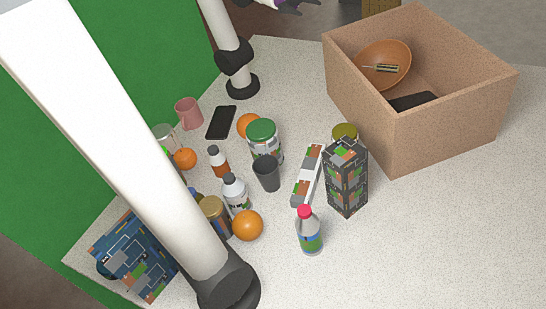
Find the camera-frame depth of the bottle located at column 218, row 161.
About 39.7in
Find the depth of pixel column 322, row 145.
About 40.9in
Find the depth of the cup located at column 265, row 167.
About 39.8in
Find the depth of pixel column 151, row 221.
About 21.1in
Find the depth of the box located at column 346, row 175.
About 31.2in
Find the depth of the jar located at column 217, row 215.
About 33.9in
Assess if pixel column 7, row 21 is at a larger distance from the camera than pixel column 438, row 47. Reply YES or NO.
NO
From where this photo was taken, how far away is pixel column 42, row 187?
About 46.4in
